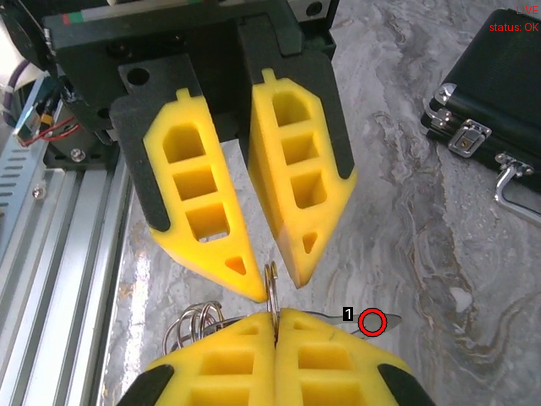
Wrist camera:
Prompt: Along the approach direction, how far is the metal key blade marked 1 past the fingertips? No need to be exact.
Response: 13cm

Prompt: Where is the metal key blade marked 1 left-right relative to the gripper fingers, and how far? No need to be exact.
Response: right: 8cm

